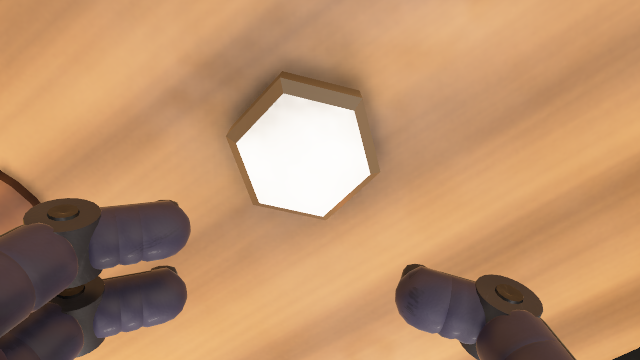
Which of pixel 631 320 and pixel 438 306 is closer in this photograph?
pixel 438 306

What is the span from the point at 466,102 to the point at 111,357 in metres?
0.184

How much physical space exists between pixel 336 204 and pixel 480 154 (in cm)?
5.5

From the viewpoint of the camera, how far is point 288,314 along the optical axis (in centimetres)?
18.1

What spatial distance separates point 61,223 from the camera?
0.065 metres

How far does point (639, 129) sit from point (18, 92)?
210 millimetres

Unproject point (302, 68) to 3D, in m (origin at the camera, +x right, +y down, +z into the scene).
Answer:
(-0.006, -0.036, 0.138)

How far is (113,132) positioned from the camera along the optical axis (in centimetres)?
14.6

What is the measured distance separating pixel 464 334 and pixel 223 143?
0.101 meters

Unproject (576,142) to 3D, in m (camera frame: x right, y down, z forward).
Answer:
(0.090, -0.013, 0.150)

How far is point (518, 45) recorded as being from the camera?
0.135 m

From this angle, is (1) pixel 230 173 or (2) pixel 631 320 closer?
(1) pixel 230 173

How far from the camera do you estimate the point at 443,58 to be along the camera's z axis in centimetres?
13.7

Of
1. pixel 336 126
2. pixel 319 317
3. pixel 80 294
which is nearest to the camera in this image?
pixel 80 294

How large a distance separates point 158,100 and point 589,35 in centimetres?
14.0

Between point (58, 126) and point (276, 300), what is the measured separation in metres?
0.104

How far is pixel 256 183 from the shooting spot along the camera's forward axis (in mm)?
140

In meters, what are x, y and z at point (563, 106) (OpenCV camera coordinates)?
(0.082, -0.025, 0.144)

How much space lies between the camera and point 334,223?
16.3 centimetres

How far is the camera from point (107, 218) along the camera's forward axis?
0.225 ft

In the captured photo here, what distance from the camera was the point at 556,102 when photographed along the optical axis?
144mm

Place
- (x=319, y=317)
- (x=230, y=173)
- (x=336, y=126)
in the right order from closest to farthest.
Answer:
(x=336, y=126) → (x=230, y=173) → (x=319, y=317)
